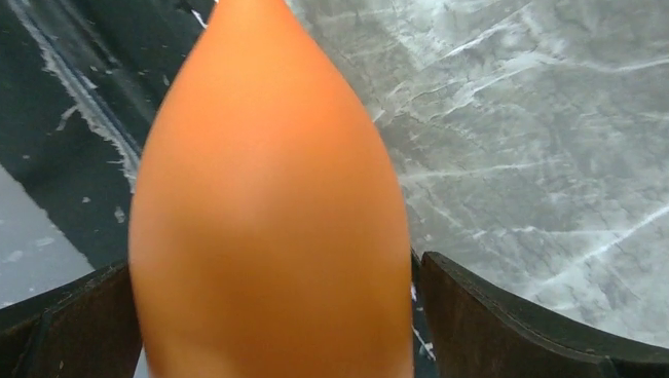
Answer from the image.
Prompt: How far from the camera would you say the spot at <95, 106> is?
Response: 16.1 cm

Prompt: depth check: the spot at <614, 144> beyond the spot at <120, 229>?
Response: nope

Prompt: Depth order question: does the spot at <539, 111> come after the spot at <368, 271> going away from the camera?
Response: yep

Prompt: Which one is farther, camera-wise: the spot at <341, 2> or the spot at <95, 169>?
Response: the spot at <95, 169>

